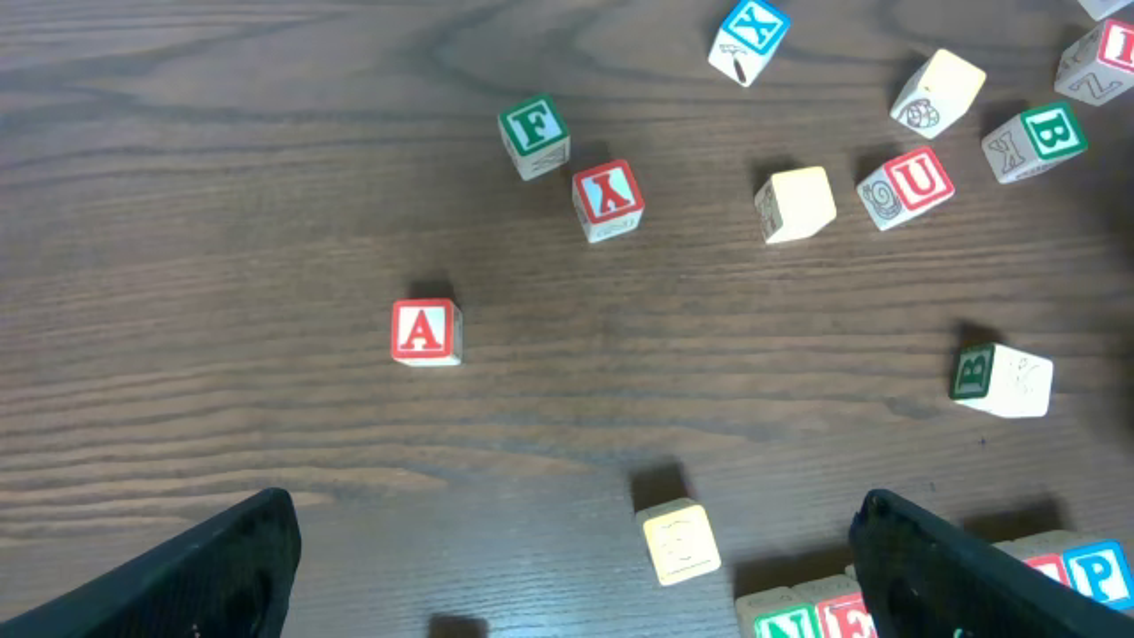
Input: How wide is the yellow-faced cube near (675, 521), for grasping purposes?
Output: ~1.2 inches
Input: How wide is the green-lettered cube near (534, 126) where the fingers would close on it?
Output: ~1.3 inches
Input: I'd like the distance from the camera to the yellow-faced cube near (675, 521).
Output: ~10.7 inches
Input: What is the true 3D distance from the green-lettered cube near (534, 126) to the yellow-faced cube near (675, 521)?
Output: ~8.5 inches
